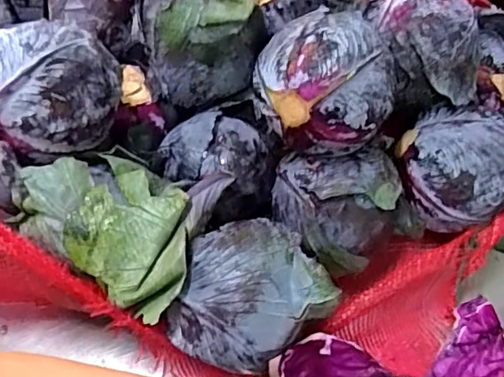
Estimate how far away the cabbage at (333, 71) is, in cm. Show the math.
Opposite edges: (324, 6), (325, 152)
Real size ≈ 13.8 cm
Size in the image = √((325 − 324)² + (152 − 6)²) = 146 px
Focal length ≈ 530 px
Distance from the camera = focal length × real size / size in the image = 530 × 13.8 / 146 = 50.1 cm
